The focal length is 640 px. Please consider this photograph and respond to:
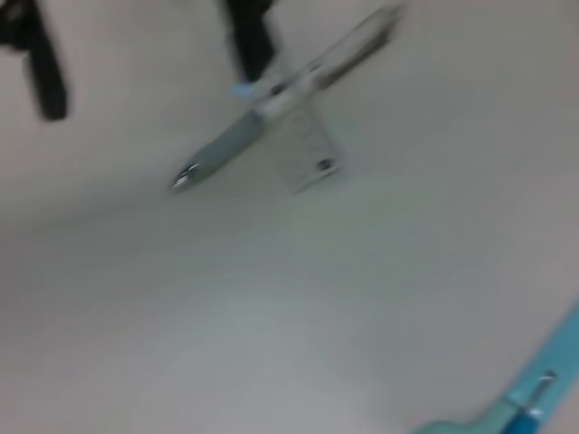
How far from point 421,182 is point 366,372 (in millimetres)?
91

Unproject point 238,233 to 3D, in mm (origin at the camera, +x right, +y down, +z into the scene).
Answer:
(-24, 8, 299)

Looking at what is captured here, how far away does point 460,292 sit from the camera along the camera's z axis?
0.28 meters

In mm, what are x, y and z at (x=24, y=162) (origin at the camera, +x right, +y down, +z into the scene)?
(-132, -27, 326)

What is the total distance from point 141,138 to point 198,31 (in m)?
0.07

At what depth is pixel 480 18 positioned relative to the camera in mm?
322

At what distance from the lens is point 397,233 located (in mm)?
289

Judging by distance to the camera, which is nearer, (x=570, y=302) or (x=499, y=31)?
(x=570, y=302)

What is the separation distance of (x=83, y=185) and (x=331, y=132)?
124 millimetres

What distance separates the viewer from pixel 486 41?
317 mm

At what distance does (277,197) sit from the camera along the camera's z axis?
11.90 inches

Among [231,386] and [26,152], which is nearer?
[231,386]

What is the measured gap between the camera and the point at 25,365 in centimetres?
28.9

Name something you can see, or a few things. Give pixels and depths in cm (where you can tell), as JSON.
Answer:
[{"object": "pen", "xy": [222, 152], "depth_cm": 30.6}, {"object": "clear ruler", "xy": [310, 146]}]

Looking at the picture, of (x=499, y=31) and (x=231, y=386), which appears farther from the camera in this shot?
(x=499, y=31)

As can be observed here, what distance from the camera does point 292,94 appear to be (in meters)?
0.31

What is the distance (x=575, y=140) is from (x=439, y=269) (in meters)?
0.09

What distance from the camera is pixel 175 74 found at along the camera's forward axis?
0.33 metres
